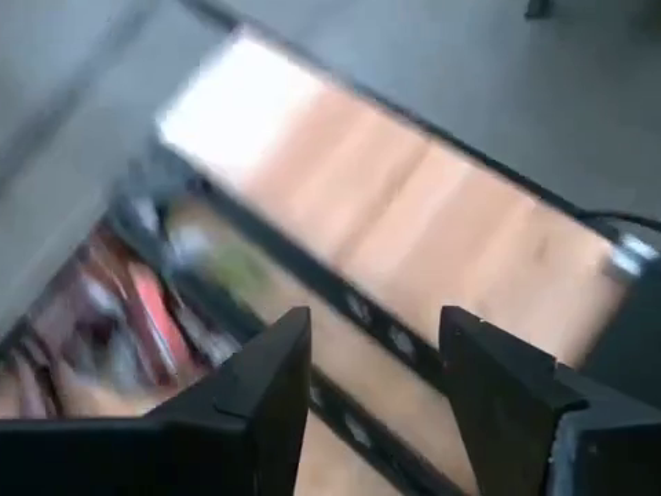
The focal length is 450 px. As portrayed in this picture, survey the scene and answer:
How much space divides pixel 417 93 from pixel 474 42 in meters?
0.211

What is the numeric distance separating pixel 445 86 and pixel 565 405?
1.267 metres

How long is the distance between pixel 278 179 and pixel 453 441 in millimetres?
199

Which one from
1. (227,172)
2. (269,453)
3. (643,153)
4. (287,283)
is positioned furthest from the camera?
(643,153)

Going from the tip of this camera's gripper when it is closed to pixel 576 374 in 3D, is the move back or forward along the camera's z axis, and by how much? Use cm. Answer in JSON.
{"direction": "back", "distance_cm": 3.9}

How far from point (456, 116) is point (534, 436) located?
1211mm

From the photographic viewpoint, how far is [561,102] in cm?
111.2

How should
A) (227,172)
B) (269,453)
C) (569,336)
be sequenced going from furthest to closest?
(227,172), (569,336), (269,453)

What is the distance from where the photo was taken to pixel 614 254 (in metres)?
0.257

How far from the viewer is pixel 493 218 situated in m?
0.279

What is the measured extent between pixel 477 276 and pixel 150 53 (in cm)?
165.5

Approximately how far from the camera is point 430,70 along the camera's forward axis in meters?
1.231

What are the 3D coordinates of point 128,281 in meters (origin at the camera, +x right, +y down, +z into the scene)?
(-0.136, 0.023, 0.303)

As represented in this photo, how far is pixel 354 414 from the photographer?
26.0 centimetres

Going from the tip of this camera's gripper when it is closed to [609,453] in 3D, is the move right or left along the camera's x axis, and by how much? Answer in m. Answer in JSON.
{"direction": "right", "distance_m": 0.018}

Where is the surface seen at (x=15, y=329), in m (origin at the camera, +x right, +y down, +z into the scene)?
(-0.224, 0.058, 0.321)

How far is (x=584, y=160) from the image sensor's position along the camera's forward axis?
1063 millimetres

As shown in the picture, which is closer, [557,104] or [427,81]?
[557,104]

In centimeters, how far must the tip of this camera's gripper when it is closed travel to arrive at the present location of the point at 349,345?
16.8

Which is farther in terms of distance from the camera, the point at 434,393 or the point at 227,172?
the point at 227,172

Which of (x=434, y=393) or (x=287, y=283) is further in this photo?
(x=287, y=283)

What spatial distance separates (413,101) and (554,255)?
41.08 inches

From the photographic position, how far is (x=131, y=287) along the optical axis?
301mm

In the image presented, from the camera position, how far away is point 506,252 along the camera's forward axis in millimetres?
270

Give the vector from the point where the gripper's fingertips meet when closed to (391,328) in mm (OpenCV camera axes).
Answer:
(24, 29, 156)

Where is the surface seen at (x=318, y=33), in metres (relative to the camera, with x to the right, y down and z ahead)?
(-0.035, -0.663, 1.377)

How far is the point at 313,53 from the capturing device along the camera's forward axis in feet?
4.466
